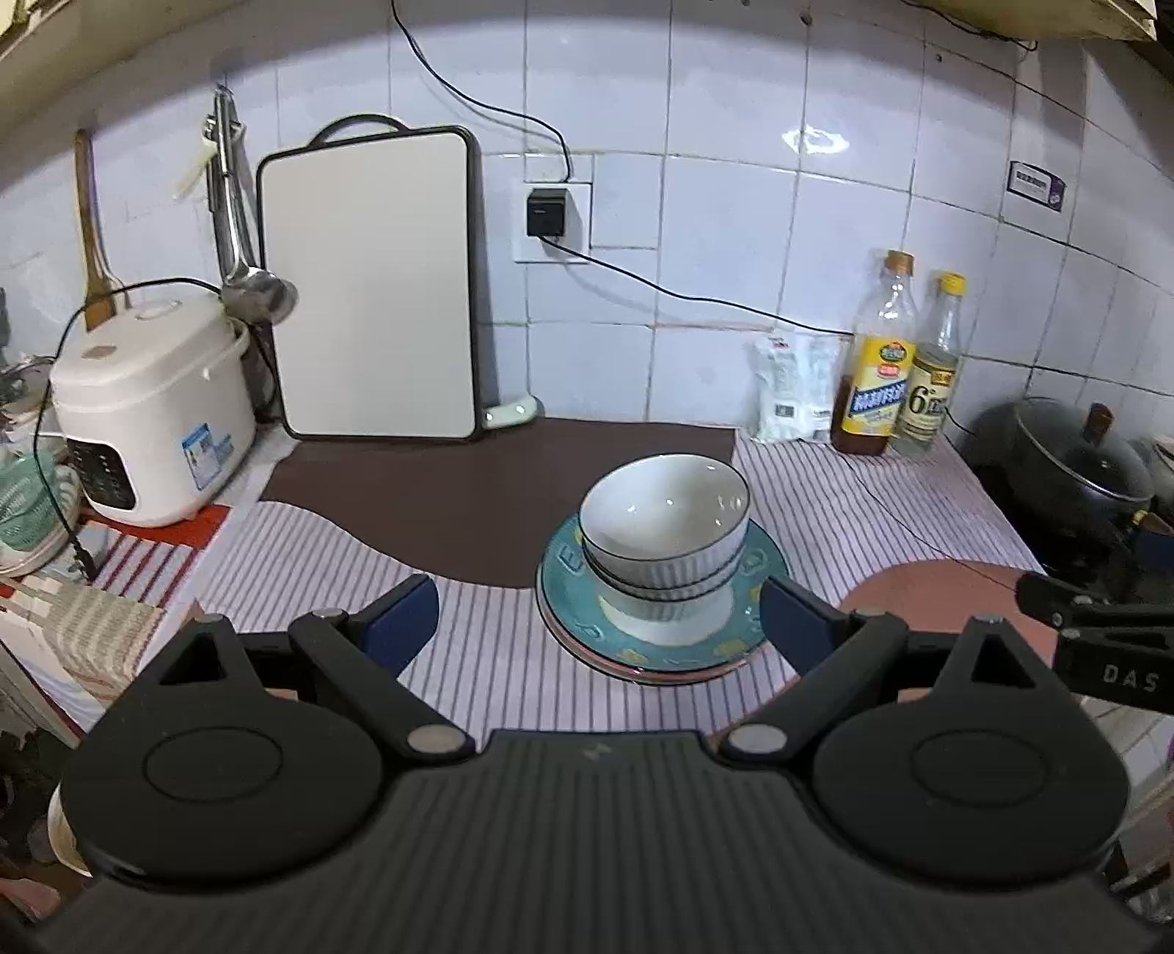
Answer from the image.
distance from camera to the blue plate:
16 inches
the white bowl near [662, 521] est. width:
5 inches
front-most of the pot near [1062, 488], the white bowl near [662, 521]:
The white bowl
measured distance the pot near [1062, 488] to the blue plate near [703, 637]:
19 inches
